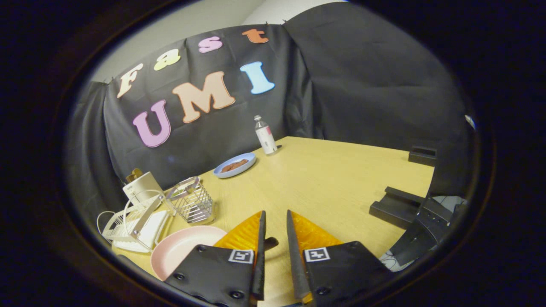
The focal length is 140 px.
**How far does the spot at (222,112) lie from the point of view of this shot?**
approximately 82.4 cm

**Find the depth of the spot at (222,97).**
approximately 79.6 cm

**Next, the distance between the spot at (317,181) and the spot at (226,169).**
approximately 43.5 cm

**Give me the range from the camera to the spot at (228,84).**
approximately 78.8 cm

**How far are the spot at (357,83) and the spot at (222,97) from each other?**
approximately 88.9 cm

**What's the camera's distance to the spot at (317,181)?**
approximately 29.6 cm

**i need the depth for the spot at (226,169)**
approximately 59.8 cm

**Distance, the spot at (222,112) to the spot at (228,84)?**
approximately 23.7 cm

